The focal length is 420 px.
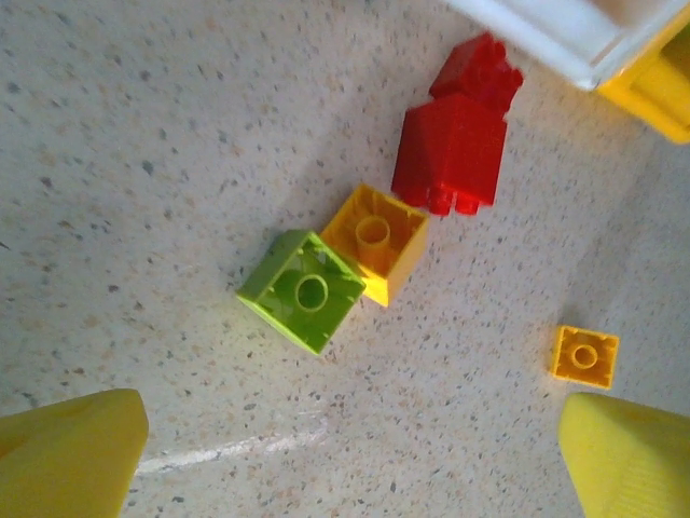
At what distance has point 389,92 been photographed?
184 mm

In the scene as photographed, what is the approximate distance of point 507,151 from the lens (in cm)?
22.8

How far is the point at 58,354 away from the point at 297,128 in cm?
11.0

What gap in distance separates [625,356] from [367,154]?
0.28 meters

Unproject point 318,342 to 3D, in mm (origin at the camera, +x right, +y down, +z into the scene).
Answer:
(-9, 29, 146)

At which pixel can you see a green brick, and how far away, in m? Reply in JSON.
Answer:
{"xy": [302, 291], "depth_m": 0.148}

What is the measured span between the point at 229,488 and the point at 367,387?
0.07 m

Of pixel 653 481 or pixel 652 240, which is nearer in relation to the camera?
pixel 653 481

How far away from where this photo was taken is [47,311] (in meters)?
0.12

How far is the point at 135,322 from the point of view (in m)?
0.14

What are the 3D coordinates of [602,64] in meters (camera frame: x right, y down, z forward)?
(0.127, -0.096, 0.205)

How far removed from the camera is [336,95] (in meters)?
0.17

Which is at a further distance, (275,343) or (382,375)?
(382,375)

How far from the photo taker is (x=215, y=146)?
14.5 centimetres

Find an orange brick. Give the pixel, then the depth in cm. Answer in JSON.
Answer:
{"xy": [375, 243], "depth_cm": 16.3}

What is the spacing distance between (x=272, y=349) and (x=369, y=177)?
8.2 centimetres

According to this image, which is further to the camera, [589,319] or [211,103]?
[589,319]

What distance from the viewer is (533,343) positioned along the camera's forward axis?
9.92 inches

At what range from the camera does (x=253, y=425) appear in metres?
0.16
